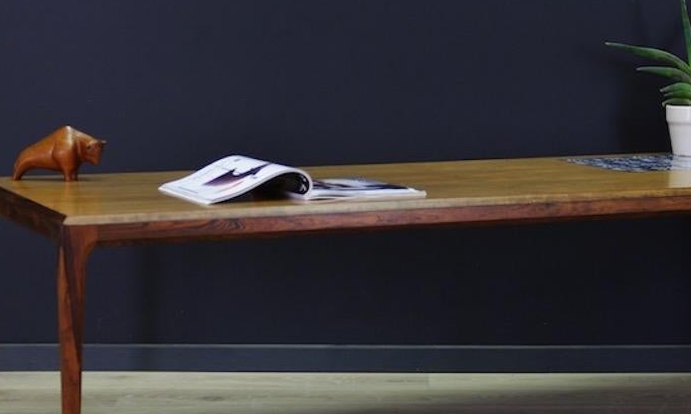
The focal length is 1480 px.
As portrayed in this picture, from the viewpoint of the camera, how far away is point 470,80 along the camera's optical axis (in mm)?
3902

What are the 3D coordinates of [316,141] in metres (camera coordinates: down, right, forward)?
(-0.17, -0.08, 3.92)

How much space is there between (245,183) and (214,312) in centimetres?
127

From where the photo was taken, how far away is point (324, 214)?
2702 mm

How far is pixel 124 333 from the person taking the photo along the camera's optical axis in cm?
400

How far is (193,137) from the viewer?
12.9 ft

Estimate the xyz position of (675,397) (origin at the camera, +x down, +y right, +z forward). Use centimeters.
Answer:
(48, 82, 364)

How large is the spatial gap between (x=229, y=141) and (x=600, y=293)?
107 centimetres

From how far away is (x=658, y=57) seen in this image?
3625 millimetres

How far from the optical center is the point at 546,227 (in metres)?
3.94

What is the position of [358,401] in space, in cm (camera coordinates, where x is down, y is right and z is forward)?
(48, 3, 365)

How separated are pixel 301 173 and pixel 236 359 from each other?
4.28 ft

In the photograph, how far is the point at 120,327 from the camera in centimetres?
400

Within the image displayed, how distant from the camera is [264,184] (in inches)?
110

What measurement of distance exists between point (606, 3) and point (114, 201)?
1.62 meters

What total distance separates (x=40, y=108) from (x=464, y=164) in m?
1.18

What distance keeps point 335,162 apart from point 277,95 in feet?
0.76

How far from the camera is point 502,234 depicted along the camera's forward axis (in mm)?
3941
